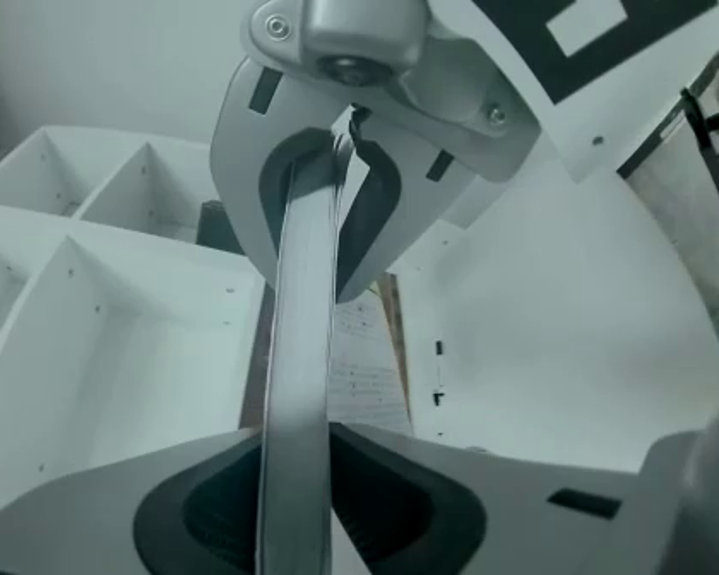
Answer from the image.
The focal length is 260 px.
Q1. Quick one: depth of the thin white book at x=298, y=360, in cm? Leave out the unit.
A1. 9.1

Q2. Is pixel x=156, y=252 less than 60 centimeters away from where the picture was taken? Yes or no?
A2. Yes.

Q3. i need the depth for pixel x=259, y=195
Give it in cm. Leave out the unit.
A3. 9.2

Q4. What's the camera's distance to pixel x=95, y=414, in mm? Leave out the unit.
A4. 286

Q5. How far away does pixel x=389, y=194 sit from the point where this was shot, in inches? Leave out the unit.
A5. 4.1

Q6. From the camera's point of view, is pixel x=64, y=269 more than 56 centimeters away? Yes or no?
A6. No.

